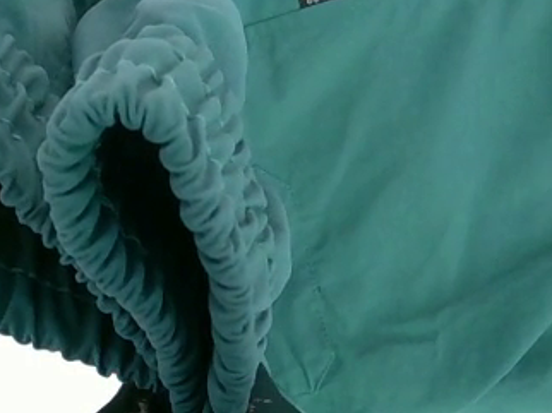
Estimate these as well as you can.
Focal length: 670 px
depth order the spot at (x=225, y=383) vs the spot at (x=24, y=300) - farther: spot at (x=24, y=300)
the spot at (x=227, y=341) camera range (centimeters): 10
measured distance the spot at (x=429, y=347) to the spot at (x=153, y=220) (centimeters): 28
